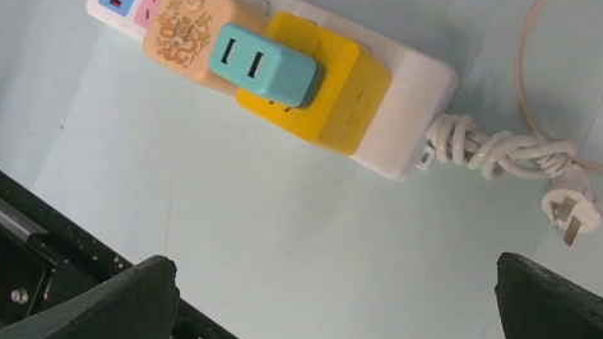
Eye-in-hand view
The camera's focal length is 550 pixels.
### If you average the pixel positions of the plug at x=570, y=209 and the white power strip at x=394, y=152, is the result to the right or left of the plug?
left

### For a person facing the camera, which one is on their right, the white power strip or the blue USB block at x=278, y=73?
the blue USB block

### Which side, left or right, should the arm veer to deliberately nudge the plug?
right

